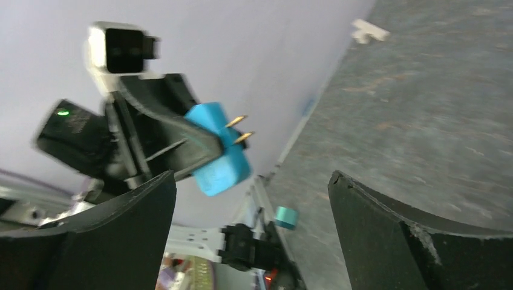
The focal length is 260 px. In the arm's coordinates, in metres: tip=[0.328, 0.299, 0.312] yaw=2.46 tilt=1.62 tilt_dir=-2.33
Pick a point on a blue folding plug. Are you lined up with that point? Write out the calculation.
Blue folding plug: at (225, 172)
Spot straight below the gripper: (509, 275)
Offset right in the picture ≈ -0.032 m
Offset up in the picture ≈ 0.022 m
Picture right, in the arm's axes = (cos(yaw), sin(yaw)) = (cos(2.46), sin(2.46)) = (-0.777, 0.630)
Picture up, in the arm's axes = (-sin(yaw), cos(yaw)) = (-0.630, -0.777)
Move = offset right * picture right + offset up * picture up = -0.032 * (-0.777, 0.630) + 0.022 * (-0.630, -0.777) = (0.011, -0.037) m
New position = tip + move = (0.328, 0.299) + (0.011, -0.037) = (0.339, 0.262) m
Length of the move = sqrt(0.011^2 + (-0.037)^2) = 0.039 m
Lined up (within 0.02 m)? 0.039 >= 0.02, so no
